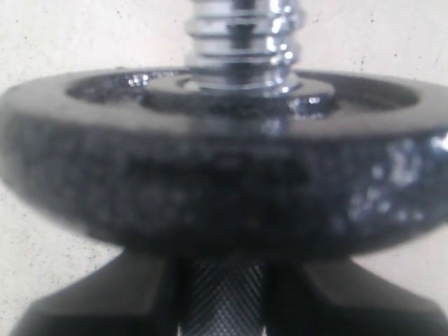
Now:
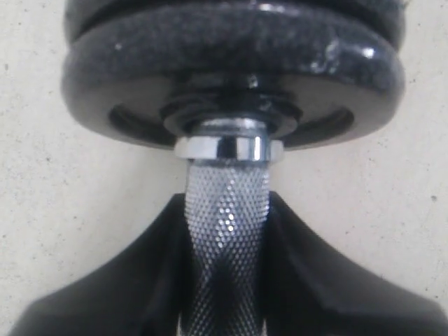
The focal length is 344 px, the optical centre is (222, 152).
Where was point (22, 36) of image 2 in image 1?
out of view
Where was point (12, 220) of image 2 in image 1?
out of view
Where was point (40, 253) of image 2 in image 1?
[25, 210]
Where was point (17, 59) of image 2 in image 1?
out of view
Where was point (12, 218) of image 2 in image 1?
out of view
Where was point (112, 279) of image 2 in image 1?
on the gripper
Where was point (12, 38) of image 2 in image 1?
out of view
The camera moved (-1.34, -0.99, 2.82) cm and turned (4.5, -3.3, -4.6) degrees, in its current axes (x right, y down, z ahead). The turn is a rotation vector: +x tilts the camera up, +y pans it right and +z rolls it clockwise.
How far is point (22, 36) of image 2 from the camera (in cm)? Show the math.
Same point in image 1: out of view, so can't triangulate
Depth ~ 17.4 cm
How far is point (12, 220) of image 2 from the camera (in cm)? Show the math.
Same point in image 1: out of view, so can't triangulate
Depth ~ 16.7 cm
